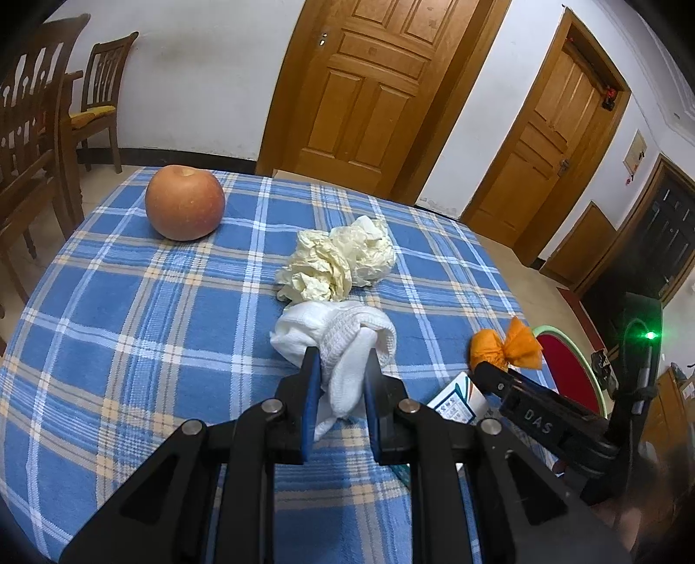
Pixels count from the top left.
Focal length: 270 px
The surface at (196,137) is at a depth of 117.9 cm.
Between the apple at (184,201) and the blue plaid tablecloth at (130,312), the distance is 9.5 cm.
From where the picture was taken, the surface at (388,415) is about 7.7 cm away.
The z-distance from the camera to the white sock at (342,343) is 11.5 cm.
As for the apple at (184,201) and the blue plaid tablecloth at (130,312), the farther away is the apple.
